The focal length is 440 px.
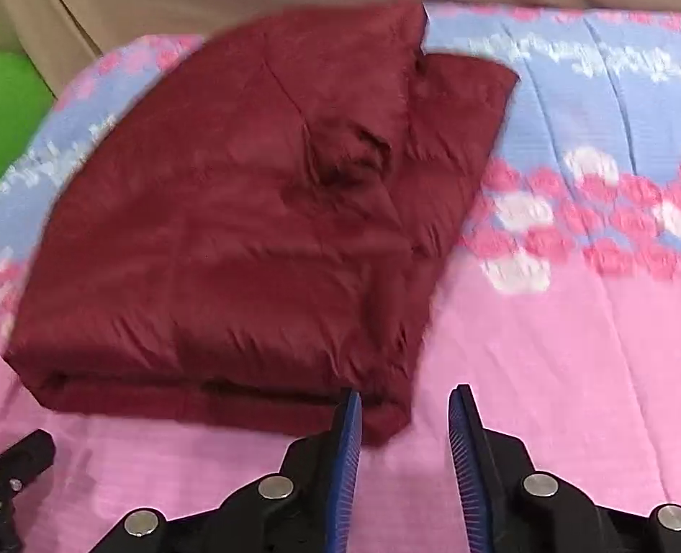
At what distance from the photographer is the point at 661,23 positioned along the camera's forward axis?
349mm

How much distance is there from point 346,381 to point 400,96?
16.9 centimetres

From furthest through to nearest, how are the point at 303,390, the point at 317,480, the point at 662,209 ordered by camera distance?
the point at 662,209 → the point at 303,390 → the point at 317,480

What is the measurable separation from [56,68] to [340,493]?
0.74m

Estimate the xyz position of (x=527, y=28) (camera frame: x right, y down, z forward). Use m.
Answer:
(0.181, -0.258, 0.375)

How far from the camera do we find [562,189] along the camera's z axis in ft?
0.86

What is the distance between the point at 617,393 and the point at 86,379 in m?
0.27

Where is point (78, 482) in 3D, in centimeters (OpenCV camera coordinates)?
(-15.1, 11.0, 19.7)

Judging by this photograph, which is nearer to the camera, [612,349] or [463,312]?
[612,349]

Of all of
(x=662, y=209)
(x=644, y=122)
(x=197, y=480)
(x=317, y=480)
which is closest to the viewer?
(x=317, y=480)

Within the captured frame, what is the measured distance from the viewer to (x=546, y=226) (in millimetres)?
246

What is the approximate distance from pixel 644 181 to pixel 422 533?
0.863 feet

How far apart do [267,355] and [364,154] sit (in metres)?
0.12

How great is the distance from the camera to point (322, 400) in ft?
0.57

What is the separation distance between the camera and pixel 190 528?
0.235ft

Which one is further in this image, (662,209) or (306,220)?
(662,209)

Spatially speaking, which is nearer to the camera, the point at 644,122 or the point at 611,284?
the point at 611,284

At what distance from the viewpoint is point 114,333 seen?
0.17 meters

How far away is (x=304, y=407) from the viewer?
7.00 inches

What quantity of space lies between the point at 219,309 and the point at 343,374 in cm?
5.3

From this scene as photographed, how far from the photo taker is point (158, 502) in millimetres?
185

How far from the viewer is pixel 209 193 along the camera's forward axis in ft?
0.66

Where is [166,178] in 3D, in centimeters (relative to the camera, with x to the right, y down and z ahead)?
(-9.1, -5.0, 21.5)
